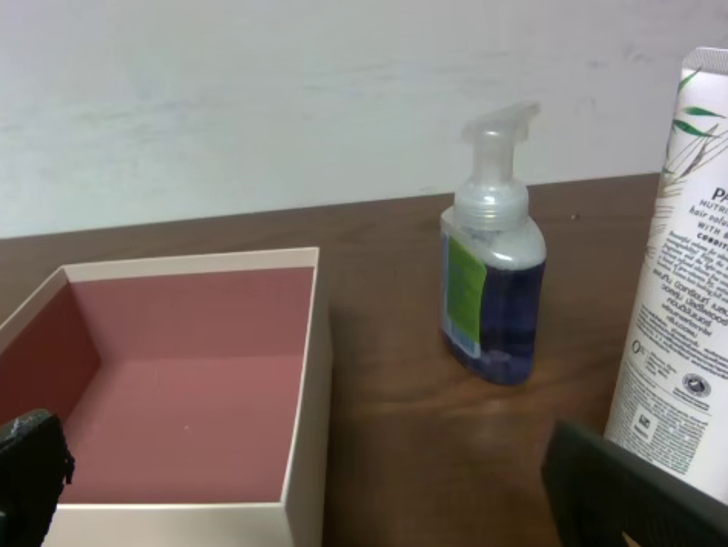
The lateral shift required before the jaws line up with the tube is 14.7 cm right.
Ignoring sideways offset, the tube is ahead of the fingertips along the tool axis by 7.4 cm.
